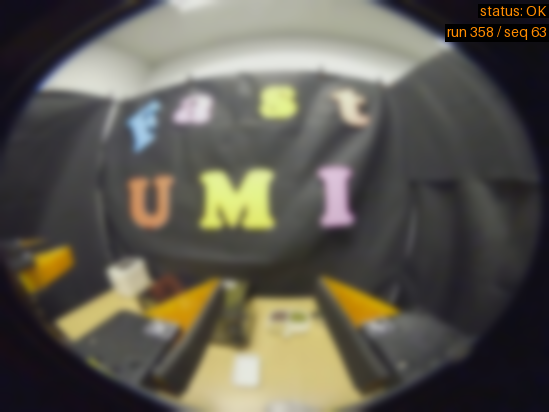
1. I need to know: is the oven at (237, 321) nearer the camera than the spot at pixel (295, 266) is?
Yes
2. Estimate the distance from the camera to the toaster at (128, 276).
576 mm
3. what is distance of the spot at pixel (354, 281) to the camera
775 mm
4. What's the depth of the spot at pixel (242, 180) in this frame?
801 mm
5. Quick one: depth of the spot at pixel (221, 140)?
789 mm
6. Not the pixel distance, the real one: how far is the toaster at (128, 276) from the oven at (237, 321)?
600 mm
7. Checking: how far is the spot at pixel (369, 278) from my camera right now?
771 mm
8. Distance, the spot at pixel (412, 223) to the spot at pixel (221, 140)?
1062 mm
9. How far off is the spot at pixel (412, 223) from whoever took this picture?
749 mm
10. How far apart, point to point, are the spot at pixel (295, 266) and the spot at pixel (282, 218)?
253 mm
